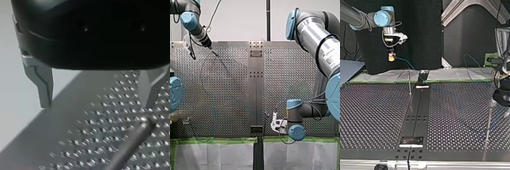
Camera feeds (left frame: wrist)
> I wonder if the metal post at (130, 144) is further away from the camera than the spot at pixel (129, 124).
No.
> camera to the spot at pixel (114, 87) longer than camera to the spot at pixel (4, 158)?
Yes.
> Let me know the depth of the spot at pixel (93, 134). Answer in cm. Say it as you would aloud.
Thirty-four centimetres.
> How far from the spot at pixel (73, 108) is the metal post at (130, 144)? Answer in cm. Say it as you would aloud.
Eighteen centimetres.
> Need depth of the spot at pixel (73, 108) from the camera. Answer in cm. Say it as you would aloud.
Thirty-six centimetres.
